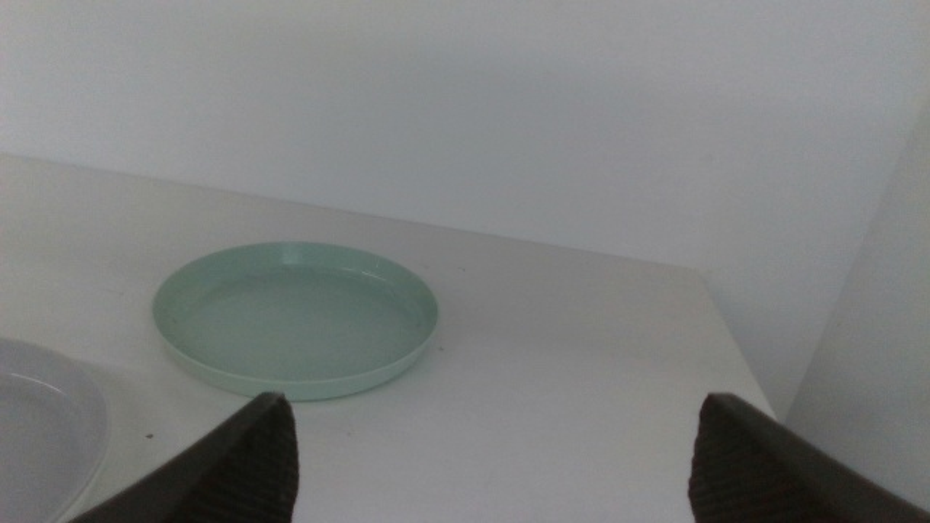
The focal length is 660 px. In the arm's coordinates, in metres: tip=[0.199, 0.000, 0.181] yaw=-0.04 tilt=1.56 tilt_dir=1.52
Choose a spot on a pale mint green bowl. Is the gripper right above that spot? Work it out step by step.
Pale mint green bowl: at (298, 318)
Going straight down, the gripper lands: below the image
Gap right in the image ≈ -0.108 m
Gap up in the image ≈ 0.311 m
Image right, in the arm's axes = (cos(yaw), sin(yaw)) = (cos(-0.04), sin(-0.04)) = (0.999, -0.040)
Image up, in the arm's axes = (-sin(yaw), cos(yaw)) = (0.040, 0.999)
Move = gap right · image right + gap up · image up = -0.108 · (0.999, -0.040) + 0.311 · (0.040, 0.999) = (-0.095, 0.315) m
New position = tip + move = (0.199, 0.000) + (-0.095, 0.315) = (0.104, 0.315) m
Length of the move = √((-0.095)² + 0.315²) = 0.329 m
Lined up (within 0.02 m)? 0.329 ≥ 0.02, so no
